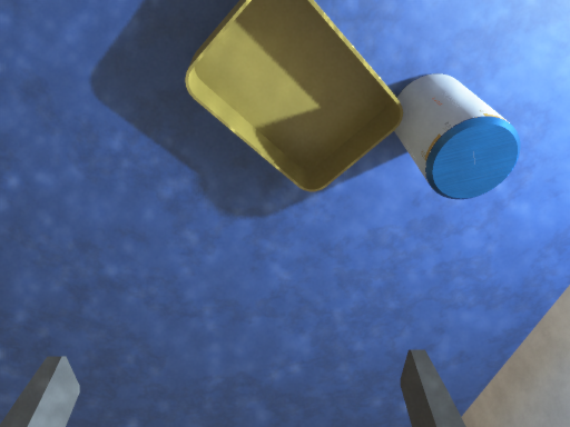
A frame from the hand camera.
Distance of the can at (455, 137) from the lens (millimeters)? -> 309mm.
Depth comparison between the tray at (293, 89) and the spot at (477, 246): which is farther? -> Probably the spot at (477, 246).
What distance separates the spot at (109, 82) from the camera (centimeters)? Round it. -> About 38cm from the camera.
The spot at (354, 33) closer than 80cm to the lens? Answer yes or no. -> Yes
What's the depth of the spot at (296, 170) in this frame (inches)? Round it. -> It's about 17in away.
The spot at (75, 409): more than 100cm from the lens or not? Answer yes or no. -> No
